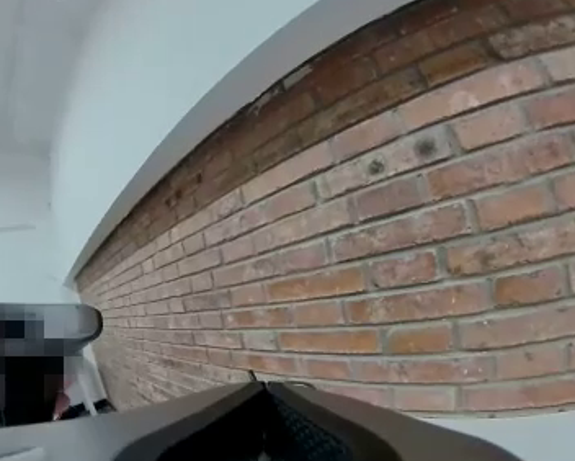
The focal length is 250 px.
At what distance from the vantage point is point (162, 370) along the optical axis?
34.84 inches

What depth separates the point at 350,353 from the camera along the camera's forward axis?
419 mm

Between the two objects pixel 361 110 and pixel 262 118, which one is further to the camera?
pixel 262 118

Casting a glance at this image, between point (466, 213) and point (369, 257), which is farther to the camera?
point (369, 257)

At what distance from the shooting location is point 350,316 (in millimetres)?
421

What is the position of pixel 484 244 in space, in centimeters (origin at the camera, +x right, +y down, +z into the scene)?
(28.0, 1.2, 30.3)

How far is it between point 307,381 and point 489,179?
49.9 centimetres

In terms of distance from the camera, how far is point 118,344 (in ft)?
4.076

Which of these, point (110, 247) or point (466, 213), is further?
point (110, 247)

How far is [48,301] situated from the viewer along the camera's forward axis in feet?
5.764

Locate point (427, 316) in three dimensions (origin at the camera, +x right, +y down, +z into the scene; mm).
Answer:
(223, 129, 347)

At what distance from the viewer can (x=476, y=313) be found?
0.305 metres

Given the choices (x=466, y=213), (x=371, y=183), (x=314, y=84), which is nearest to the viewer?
(x=466, y=213)

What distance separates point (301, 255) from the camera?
48.0cm

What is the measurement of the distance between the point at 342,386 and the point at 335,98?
1.793 ft

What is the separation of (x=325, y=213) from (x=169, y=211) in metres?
0.556

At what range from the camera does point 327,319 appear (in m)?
0.446

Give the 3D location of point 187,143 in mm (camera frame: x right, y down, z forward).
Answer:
(-240, -218, 564)

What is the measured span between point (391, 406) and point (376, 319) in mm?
174

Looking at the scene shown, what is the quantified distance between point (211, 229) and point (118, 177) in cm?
38.0

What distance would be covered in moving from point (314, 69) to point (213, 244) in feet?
1.538

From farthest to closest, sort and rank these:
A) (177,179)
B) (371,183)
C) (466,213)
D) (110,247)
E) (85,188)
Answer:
(110,247)
(85,188)
(177,179)
(371,183)
(466,213)

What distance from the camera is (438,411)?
31.9 cm
